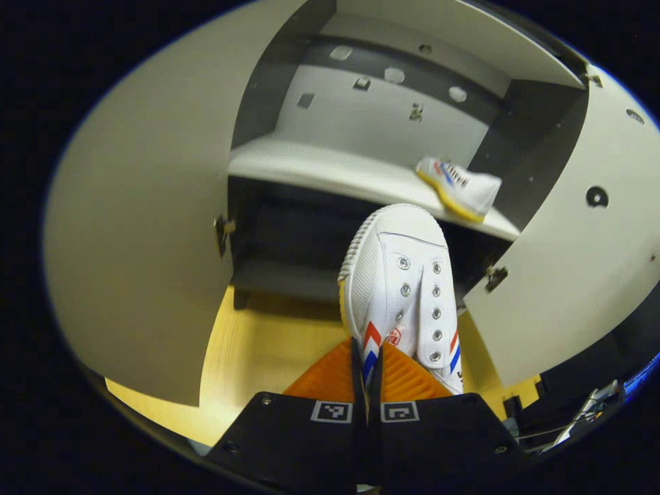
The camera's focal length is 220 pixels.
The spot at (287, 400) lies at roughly 6cm from the camera.
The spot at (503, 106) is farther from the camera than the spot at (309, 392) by 9cm.
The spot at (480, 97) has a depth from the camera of 17cm.
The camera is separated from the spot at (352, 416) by 5cm.
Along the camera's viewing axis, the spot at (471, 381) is 28cm out.
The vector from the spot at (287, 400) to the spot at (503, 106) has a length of 40cm.
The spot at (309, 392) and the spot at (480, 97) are 37cm apart.
